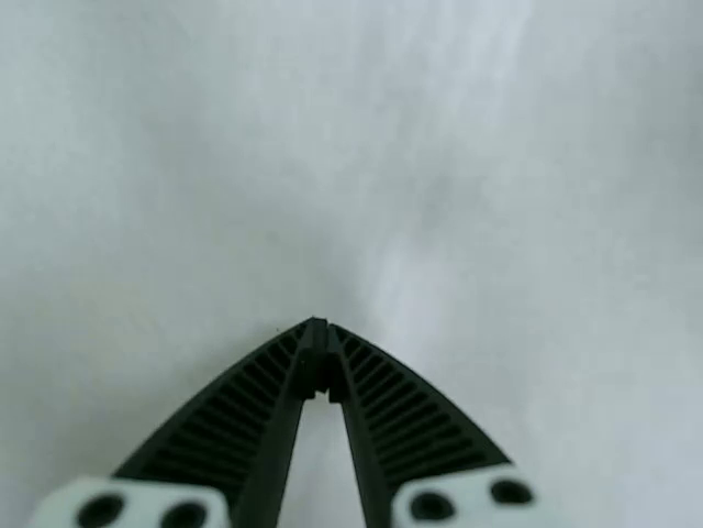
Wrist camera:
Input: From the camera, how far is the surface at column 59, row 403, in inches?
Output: around 5.9in
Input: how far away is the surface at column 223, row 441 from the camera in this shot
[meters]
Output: around 0.089m
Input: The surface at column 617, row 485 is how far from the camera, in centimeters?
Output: around 12.7cm
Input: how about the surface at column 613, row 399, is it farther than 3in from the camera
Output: yep
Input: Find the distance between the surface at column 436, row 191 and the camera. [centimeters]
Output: around 13.3cm
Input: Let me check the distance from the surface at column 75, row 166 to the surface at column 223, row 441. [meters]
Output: around 0.105m
